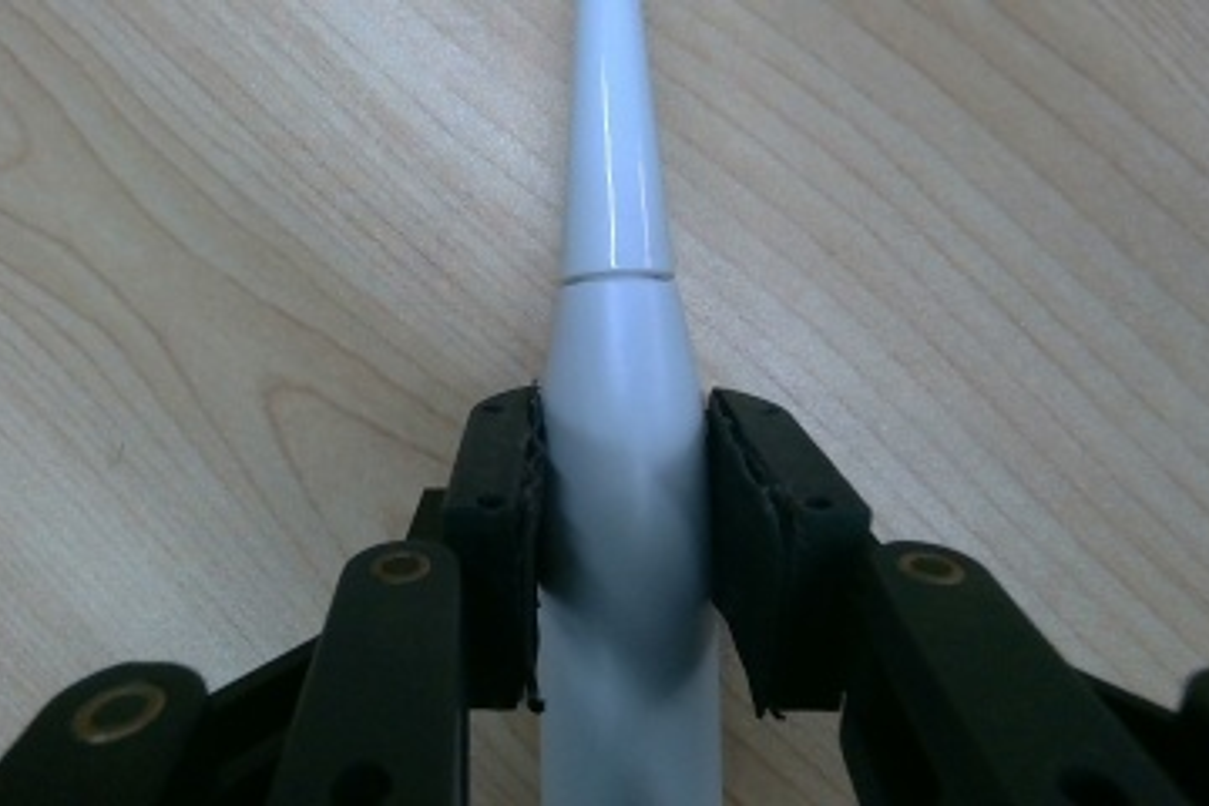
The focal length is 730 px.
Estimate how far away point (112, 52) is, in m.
0.115
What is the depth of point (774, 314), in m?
0.114
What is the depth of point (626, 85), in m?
0.086
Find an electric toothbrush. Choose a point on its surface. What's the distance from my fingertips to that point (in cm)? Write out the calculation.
Where the fingertips would meet: pixel (620, 445), depth ≈ 11.2 cm
Electric toothbrush: pixel (616, 337), depth ≈ 8.4 cm
Forward = object depth - fingertip depth = 8.4 - 11.2 = -2.8 cm
Right of the fingertips ≈ -0.3 cm
Down from the fingertips ≈ -1.4 cm
Distance = sqrt(forward^2 + right^2 + down^2) = sqrt((-2.8)^2 + (-0.3)^2 + (-1.4)^2) = 3.1 cm
